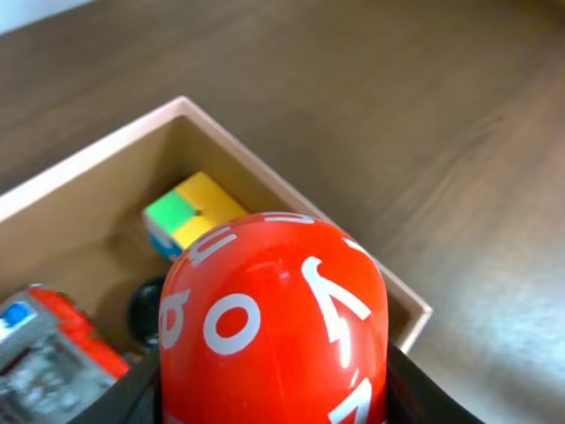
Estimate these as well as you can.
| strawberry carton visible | NO |
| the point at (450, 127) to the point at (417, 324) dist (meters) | 0.301 |
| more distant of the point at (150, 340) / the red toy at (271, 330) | point at (150, 340) |
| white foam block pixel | No white foam block in view |
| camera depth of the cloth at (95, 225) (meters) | Not visible |
